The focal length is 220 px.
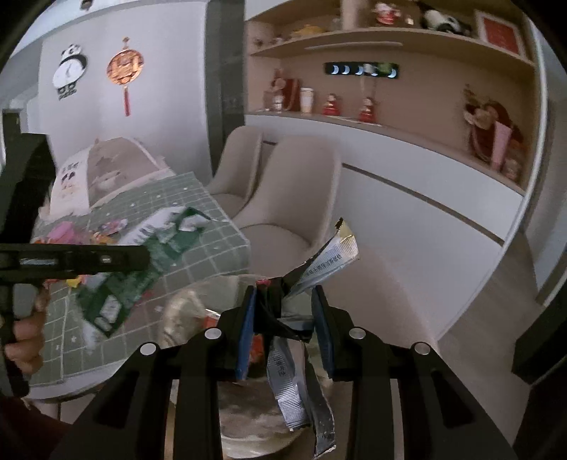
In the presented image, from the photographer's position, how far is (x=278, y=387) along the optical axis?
0.087 m

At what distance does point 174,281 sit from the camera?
357 millimetres

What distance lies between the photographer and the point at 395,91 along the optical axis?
2.631ft

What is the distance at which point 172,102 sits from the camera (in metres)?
1.654

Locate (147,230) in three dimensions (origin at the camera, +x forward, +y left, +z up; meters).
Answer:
(0.163, 0.118, 0.008)

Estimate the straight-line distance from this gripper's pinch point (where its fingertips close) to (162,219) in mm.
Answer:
127

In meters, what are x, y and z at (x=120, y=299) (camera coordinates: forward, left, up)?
(0.121, 0.117, -0.043)

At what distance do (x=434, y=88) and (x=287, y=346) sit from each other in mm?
1146

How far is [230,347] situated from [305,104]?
58.29 inches

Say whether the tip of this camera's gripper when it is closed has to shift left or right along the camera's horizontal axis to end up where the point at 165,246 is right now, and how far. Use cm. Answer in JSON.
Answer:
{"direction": "left", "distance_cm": 9.7}

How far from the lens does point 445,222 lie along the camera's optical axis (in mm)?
655

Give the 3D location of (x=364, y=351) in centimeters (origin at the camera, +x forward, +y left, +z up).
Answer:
(6.6, -2.8, -3.9)

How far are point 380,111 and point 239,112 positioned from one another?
1054 millimetres

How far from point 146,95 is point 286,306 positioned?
2338 mm

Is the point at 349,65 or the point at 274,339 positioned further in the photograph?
the point at 349,65

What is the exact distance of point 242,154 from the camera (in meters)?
1.205

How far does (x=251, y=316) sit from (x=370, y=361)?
0.186 feet

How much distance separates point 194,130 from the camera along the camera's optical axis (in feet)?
6.465

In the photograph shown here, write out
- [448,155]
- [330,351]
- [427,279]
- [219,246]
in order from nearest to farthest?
[330,351] → [219,246] → [448,155] → [427,279]

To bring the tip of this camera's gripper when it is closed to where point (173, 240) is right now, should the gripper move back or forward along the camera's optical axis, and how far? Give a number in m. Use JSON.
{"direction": "forward", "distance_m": 0.035}

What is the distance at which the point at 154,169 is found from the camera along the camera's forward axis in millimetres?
839

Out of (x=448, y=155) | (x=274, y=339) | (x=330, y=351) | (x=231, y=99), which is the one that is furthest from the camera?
(x=231, y=99)

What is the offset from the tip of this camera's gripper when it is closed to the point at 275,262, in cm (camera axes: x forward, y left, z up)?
(77.6, 3.7, -6.1)

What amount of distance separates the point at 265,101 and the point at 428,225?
1.375m

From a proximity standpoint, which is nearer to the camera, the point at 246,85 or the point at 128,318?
the point at 128,318

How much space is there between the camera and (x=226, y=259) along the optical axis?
408mm
